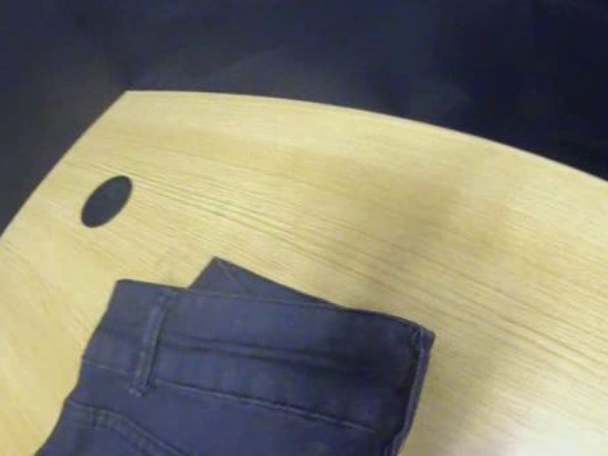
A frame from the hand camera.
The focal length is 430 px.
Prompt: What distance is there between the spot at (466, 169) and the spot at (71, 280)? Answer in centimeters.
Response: Around 28.9 cm.

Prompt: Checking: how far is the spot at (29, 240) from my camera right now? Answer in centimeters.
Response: Around 33.8 cm.

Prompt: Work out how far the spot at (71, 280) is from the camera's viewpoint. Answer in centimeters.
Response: Around 28.8 cm.

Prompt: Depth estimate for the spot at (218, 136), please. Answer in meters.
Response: Around 0.325 m.

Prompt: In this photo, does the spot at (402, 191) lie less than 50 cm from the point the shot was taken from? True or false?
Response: True.

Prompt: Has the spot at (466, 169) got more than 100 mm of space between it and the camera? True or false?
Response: True.

